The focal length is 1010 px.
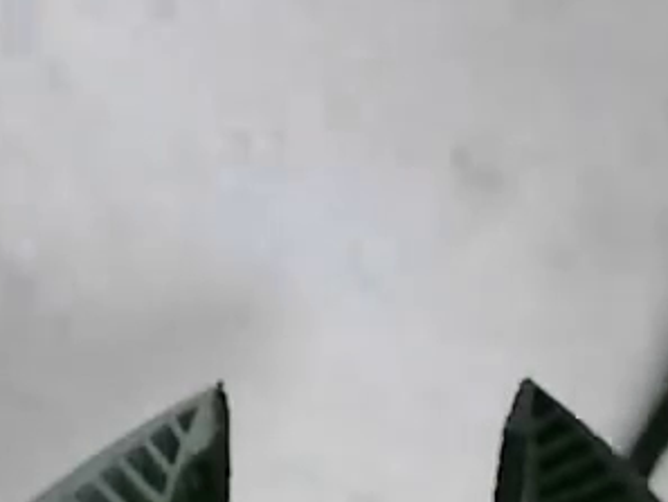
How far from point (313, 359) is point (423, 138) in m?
0.044

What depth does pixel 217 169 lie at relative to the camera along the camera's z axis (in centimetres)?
18.3

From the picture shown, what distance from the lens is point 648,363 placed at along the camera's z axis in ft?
0.589

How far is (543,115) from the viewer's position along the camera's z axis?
0.586 feet

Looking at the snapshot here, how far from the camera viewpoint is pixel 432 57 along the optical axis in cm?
17.9

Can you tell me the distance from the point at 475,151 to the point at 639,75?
3.0cm

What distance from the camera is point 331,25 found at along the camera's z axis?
0.591ft

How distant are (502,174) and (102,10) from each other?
78mm

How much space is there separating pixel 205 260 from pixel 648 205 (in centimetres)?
7.8

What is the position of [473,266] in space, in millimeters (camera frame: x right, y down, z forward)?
(25, 3, 181)

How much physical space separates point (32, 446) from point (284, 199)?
0.216 feet

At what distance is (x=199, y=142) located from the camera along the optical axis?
18.3cm

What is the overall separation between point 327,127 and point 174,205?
3.1 cm

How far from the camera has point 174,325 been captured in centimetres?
18.5

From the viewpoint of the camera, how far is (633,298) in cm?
17.9

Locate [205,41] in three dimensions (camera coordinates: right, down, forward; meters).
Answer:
(-0.023, -0.038, 0.182)

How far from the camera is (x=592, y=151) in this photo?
7.03 inches

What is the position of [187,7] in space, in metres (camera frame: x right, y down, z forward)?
(-0.026, -0.044, 0.181)
